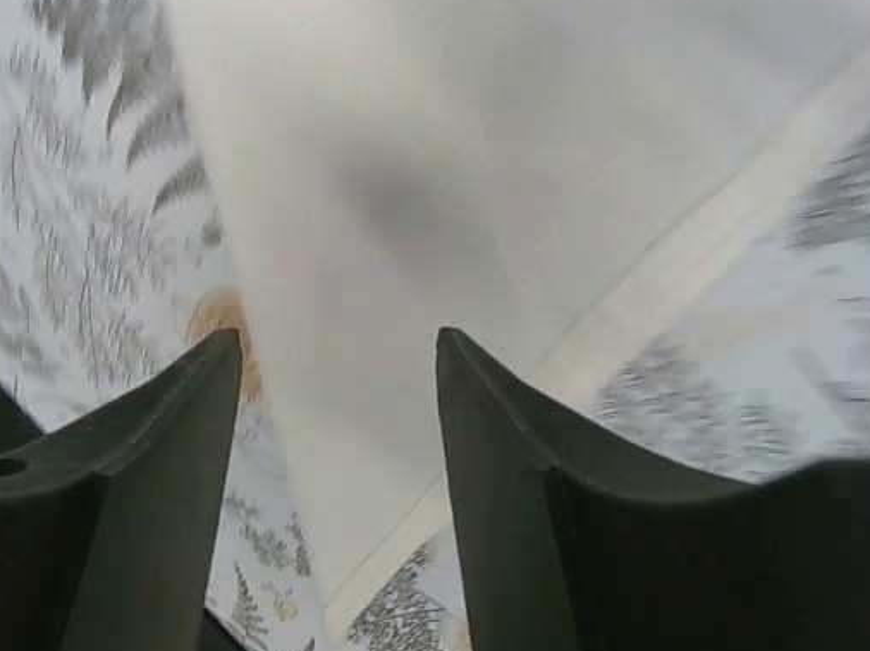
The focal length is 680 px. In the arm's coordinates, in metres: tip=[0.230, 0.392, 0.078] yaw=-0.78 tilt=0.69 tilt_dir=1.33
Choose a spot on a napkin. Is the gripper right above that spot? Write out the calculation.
Napkin: at (511, 86)
Where the gripper would land: (418, 269)
Offset right in the picture ≈ 0.024 m
Offset up in the picture ≈ 0.054 m
Picture right, in the arm's axes = (cos(yaw), sin(yaw)) = (cos(-0.78), sin(-0.78)) = (0.711, -0.703)
Picture up, in the arm's axes = (-sin(yaw), cos(yaw)) = (0.703, 0.711)
Move = offset right × picture right + offset up × picture up = 0.024 × (0.711, -0.703) + 0.054 × (0.703, 0.711) = (0.055, 0.022) m
Goal = tip + move = (0.230, 0.392) + (0.055, 0.022) = (0.285, 0.414) m
Length of the move = √(0.055² + 0.022²) = 0.059 m
Lined up (within 0.02 m)? 0.059 ≥ 0.02, so no
